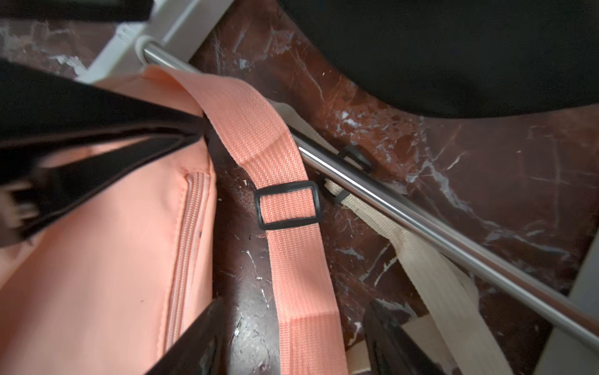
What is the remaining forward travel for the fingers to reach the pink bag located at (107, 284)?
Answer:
approx. 3.9 cm
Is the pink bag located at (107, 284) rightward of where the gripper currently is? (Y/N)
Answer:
N
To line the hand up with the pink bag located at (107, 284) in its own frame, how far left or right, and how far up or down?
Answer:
left 13.0 cm; down 3.3 cm
